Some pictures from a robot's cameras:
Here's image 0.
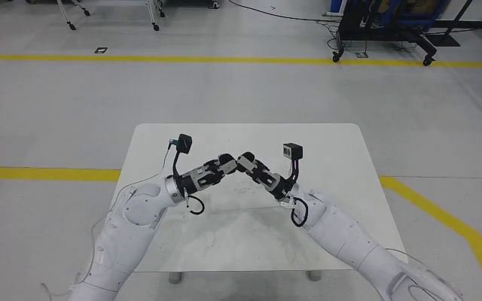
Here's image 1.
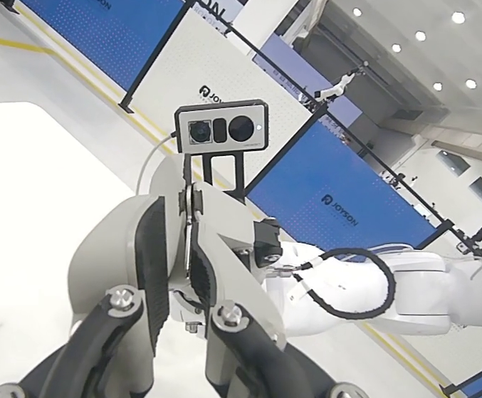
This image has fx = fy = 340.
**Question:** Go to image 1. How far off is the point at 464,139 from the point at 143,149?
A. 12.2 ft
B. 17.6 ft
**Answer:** B. 17.6 ft

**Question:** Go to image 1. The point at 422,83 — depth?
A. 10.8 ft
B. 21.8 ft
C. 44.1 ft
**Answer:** B. 21.8 ft

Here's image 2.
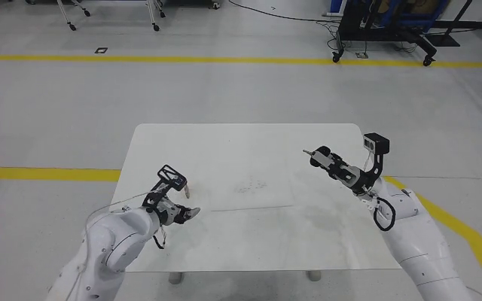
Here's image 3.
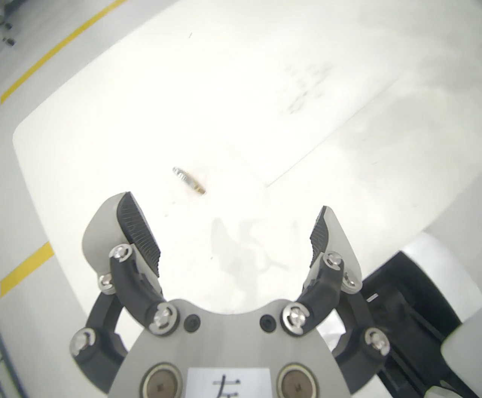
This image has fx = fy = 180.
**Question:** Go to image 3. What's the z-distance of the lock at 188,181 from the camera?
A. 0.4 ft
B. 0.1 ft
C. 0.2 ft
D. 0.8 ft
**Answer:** D. 0.8 ft

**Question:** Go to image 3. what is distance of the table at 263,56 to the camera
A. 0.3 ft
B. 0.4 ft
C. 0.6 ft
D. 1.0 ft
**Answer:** D. 1.0 ft

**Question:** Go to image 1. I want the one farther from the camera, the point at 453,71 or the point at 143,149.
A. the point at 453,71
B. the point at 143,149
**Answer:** A. the point at 453,71

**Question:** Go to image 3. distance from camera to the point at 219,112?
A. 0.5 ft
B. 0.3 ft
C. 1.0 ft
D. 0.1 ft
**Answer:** C. 1.0 ft

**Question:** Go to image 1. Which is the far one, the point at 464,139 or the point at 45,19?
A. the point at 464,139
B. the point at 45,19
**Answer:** A. the point at 464,139

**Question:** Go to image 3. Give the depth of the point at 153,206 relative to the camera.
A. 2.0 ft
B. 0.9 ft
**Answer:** B. 0.9 ft

